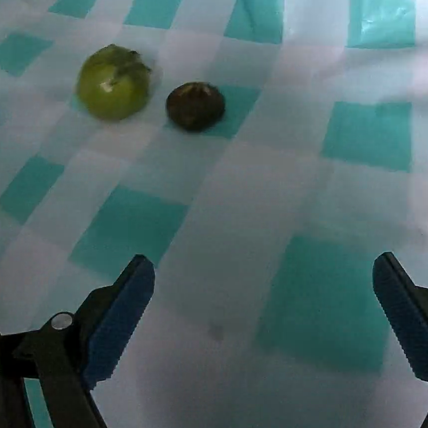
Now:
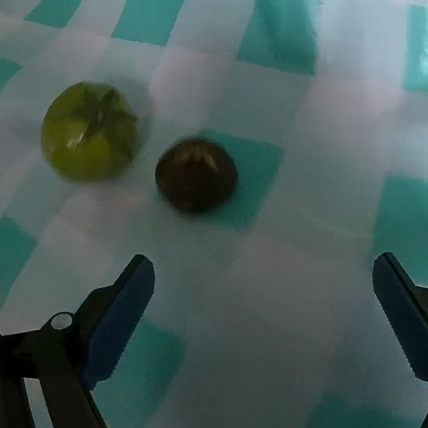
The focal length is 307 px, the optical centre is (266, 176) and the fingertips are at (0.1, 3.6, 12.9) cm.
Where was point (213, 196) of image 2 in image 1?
[208, 115]
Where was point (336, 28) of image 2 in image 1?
[297, 9]
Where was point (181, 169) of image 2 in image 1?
[185, 97]
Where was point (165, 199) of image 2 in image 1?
[173, 120]
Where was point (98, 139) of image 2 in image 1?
[123, 81]
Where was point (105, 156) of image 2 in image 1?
[127, 95]
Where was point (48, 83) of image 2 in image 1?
[74, 55]
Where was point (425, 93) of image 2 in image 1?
[365, 48]
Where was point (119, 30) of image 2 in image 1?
[131, 18]
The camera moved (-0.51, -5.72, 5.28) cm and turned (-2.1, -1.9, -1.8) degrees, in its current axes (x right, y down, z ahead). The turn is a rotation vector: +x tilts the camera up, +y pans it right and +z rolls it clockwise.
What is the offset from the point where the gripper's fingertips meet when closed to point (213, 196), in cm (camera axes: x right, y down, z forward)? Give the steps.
Match in image 1: (208, 115)
Lens distortion: small
With the camera's turn undone = (208, 115) rotated by (2.1, 1.9, 1.8) degrees = (220, 102)
Shift in y = 102 − 196 = -94 px
Pixels from centre = 102 − 176 = -74 px
Depth = (focal length × move down − pixels from centre × move ahead) ÷ shift = (307 × (-5.72) − (-74) × 5.28) ÷ (-94) = (-1756.04 − (-390.72)) ÷ (-94) = -1365.32 ÷ (-94) = 14.5 cm
Right of the camera = (x − centre x) × depth ÷ focal length = (213 − 266) × 14.5 ÷ 307 = -2.5 cm
Down from the camera = (y − centre y) × depth ÷ focal length = (196 − 176) × 14.5 ÷ 307 = 0.9 cm
From the fingertips = (right, down, depth) − fingertips = (-2.5, 0.9, 14.5) − (0.1, 3.6, 12.9) = (-2.6, -2.7, 1.6) cm
Between the fingers? no
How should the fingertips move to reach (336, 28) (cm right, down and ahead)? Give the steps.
Match in image 1: (297, 9)
Lens distortion: too large to triangulate
Estimated depth ≈ 17.4 cm
Right of the camera ≈ 4.4 cm
Down from the camera ≈ -9.4 cm
From the fingertips = (right, down, depth) − fingertips = (4.4, -9.4, 17.4) − (0.1, 3.6, 12.9) = (4.3, -13.0, 4.5) cm
Between the fingers? no
